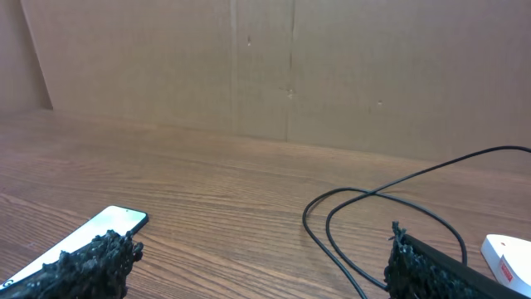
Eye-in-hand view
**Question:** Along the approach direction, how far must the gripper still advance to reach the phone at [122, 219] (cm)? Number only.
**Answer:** 23.3

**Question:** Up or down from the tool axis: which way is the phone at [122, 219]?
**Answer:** down

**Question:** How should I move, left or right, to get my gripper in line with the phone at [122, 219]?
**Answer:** left

